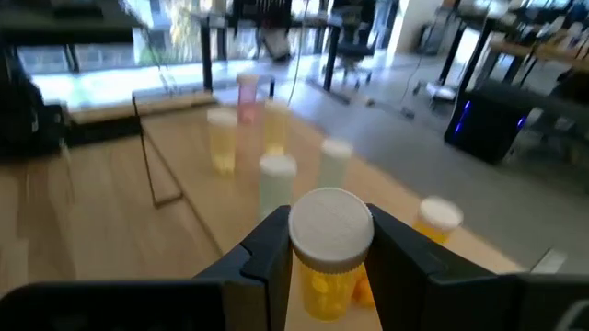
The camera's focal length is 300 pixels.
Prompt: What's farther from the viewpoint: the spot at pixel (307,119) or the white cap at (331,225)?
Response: the spot at pixel (307,119)

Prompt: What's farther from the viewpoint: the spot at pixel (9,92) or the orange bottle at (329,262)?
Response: the spot at pixel (9,92)

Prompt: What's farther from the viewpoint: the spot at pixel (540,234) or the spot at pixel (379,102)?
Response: the spot at pixel (379,102)

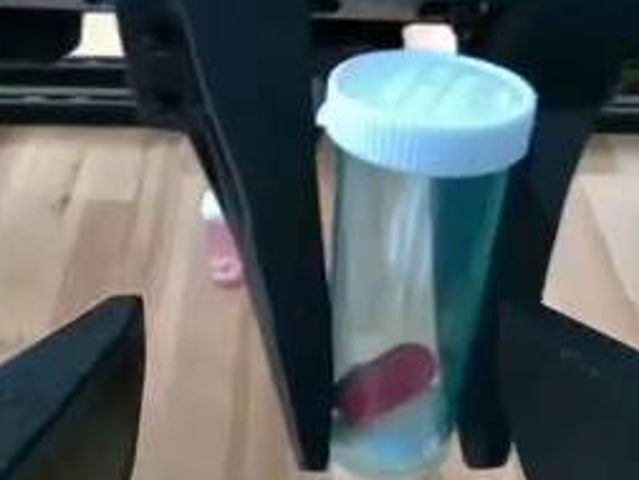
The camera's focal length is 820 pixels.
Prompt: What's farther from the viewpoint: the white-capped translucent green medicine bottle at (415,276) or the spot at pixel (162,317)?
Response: the spot at pixel (162,317)

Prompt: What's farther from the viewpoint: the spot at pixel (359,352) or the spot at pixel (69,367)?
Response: the spot at pixel (359,352)

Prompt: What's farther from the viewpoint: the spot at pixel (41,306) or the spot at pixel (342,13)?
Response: the spot at pixel (41,306)

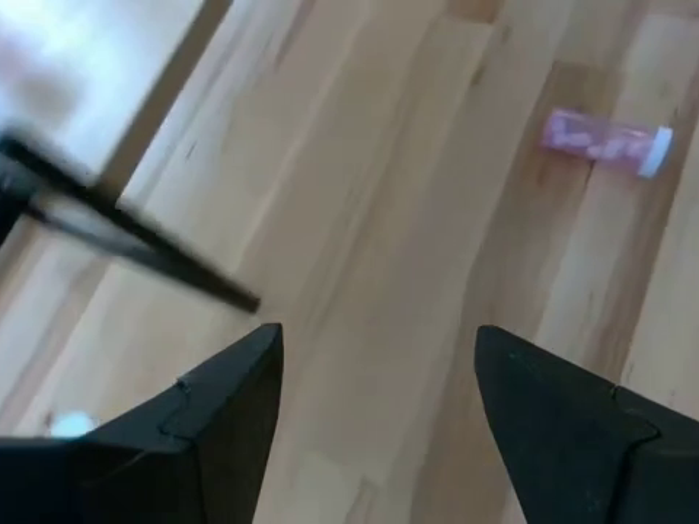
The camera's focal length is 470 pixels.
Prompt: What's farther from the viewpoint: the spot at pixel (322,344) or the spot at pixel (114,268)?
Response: the spot at pixel (114,268)

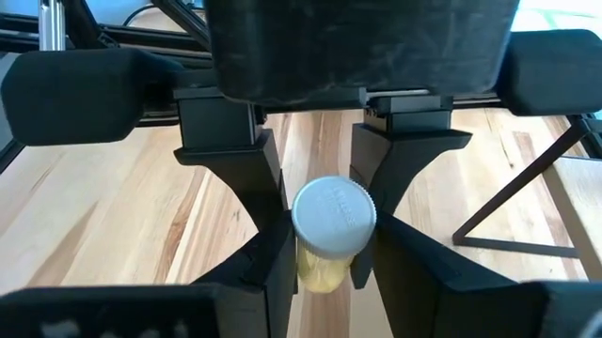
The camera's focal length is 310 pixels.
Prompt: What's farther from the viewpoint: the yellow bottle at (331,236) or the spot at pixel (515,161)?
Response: the spot at pixel (515,161)

